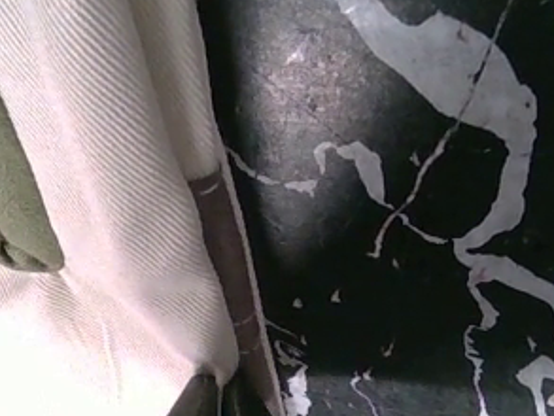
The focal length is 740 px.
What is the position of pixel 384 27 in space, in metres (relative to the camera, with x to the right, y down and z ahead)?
(0.014, -0.023, 0.098)

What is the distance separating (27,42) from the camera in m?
0.101

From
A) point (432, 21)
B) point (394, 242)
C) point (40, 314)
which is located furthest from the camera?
point (40, 314)

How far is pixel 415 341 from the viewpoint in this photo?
5.08 inches

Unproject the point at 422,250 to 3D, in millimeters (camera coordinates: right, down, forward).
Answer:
(23, 7, 117)

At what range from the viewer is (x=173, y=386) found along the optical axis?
0.464 ft

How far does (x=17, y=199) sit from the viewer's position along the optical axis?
4.74 inches

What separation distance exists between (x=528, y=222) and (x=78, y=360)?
91 millimetres

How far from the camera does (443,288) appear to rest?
0.392 feet

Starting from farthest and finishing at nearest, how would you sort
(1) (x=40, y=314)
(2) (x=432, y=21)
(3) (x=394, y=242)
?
(1) (x=40, y=314), (3) (x=394, y=242), (2) (x=432, y=21)

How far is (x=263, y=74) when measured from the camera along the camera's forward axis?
0.357 ft

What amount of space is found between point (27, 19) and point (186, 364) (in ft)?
0.215

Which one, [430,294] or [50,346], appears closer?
[430,294]

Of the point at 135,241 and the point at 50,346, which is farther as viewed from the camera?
the point at 50,346

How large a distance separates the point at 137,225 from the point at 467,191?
0.160 ft

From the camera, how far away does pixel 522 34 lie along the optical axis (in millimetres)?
92

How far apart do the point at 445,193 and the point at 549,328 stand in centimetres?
2.8

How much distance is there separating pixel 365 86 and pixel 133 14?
0.107 ft

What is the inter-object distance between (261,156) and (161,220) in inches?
0.74

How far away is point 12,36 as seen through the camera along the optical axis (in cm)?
10.2

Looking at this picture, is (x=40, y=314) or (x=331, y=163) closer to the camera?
(x=331, y=163)

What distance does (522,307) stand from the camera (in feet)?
0.380

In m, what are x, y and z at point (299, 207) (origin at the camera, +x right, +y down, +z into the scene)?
(0.004, 0.000, 0.121)
